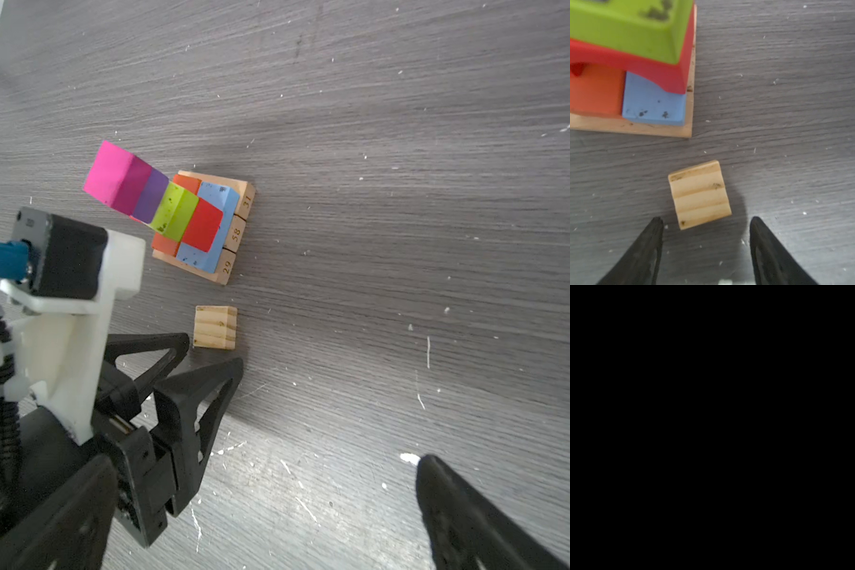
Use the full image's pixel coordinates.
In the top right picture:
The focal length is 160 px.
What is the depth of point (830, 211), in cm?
10.8
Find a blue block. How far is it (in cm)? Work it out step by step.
Pixel: (653, 103)
Edges: (623, 96), (685, 102)
Apparent size = √((685 - 623)² + (102 - 96)²) = 62 px
Actual size ≈ 3.0 cm
Distance = focal length × actual size / apparent size = 160 × 3.0 / 62 = 7.7 cm
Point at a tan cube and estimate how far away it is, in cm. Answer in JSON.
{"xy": [700, 194], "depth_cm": 9.0}
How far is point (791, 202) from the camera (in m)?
0.107
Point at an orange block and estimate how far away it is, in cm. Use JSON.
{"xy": [591, 91], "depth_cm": 7.5}
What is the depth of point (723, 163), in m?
0.106
